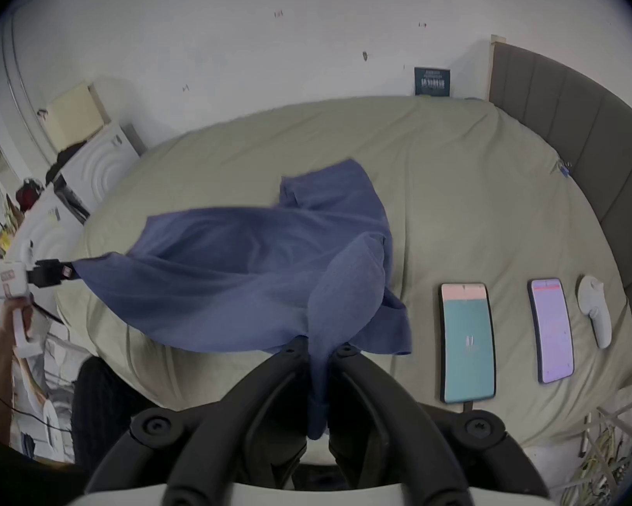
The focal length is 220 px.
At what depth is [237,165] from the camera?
587mm

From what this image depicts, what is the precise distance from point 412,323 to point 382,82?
1028 millimetres

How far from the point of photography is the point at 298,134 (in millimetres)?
622

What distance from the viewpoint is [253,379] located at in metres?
0.070

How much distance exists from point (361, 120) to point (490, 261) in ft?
1.857

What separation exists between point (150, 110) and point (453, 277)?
1763 mm

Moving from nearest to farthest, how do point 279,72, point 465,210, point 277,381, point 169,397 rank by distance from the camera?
point 277,381 → point 169,397 → point 465,210 → point 279,72

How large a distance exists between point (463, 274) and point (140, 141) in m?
1.999

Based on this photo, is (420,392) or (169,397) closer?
(420,392)

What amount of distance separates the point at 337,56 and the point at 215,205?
0.850m

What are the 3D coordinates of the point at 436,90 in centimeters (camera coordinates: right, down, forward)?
(56.1, -75.5, 74.4)

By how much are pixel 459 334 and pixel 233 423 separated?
285 mm

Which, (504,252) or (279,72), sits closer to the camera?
(504,252)

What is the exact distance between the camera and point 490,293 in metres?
0.251

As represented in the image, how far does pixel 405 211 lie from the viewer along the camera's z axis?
1.190ft

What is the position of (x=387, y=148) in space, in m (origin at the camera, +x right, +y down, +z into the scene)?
(0.173, -0.253, 0.480)

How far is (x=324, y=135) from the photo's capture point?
1.907 feet

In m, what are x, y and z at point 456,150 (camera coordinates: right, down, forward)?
(0.340, -0.244, 0.424)

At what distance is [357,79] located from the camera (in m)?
0.791

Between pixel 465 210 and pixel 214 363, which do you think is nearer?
pixel 214 363

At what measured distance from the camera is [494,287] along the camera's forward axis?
254 mm

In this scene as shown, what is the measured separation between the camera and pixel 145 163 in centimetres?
93.6

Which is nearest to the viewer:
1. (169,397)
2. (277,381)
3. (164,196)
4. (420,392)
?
(277,381)
